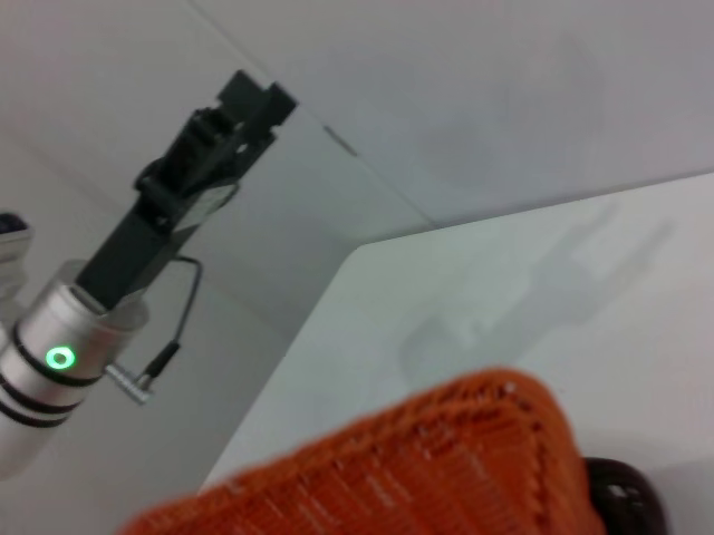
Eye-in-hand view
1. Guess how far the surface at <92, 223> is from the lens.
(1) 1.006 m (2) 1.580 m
(1) 1.006 m
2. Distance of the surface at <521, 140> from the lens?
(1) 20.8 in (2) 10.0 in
(1) 20.8 in
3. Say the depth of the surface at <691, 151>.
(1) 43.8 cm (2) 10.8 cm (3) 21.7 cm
(1) 43.8 cm
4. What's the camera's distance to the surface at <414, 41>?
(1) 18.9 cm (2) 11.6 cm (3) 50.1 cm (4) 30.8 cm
(3) 50.1 cm
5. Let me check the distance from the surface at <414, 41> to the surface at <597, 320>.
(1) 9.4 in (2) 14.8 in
(1) 9.4 in
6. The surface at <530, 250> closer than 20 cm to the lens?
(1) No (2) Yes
(1) No
